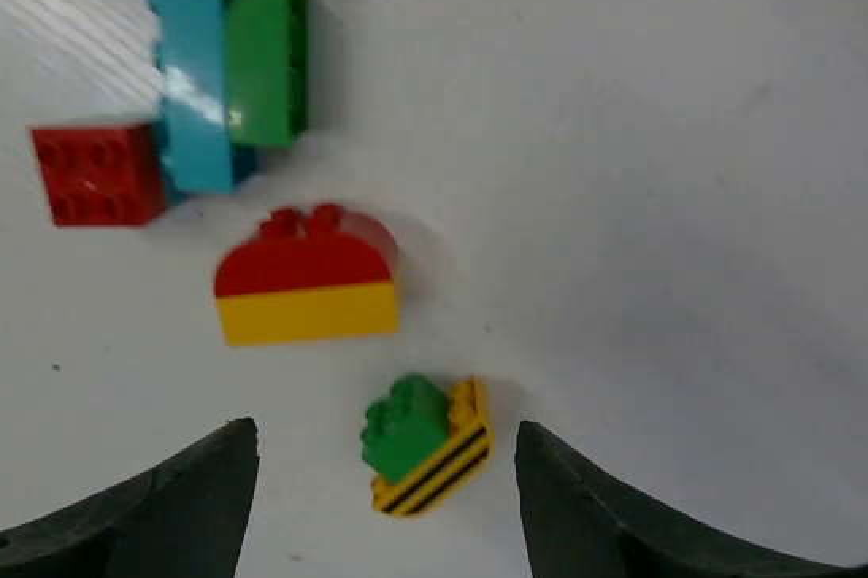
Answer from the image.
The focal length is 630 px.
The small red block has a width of 3.6 centimeters.
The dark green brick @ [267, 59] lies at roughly 18.1 centimeters from the camera.
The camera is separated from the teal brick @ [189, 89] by 18.5 centimeters.
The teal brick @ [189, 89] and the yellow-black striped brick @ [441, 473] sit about 16.0 centimeters from each other.
